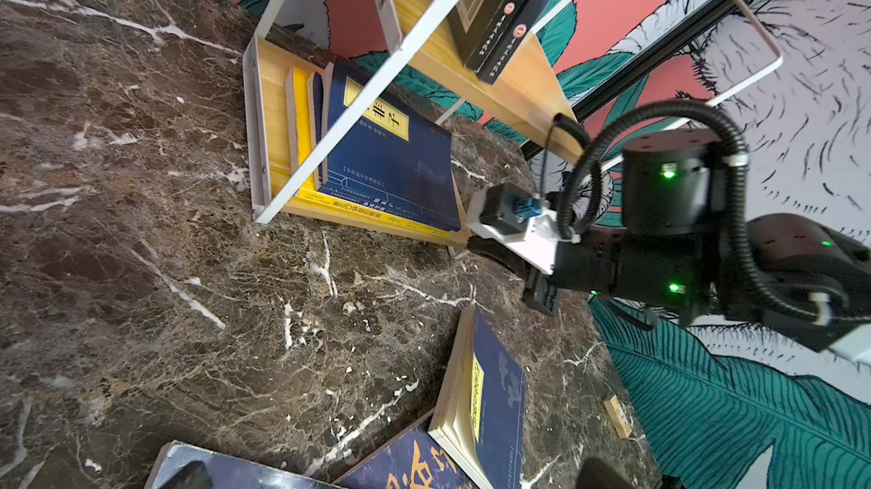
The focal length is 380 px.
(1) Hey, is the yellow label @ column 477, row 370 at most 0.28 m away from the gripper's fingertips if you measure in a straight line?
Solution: Nope
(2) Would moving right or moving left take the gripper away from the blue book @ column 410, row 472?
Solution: Left
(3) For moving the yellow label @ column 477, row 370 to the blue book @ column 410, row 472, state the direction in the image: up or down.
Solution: Down
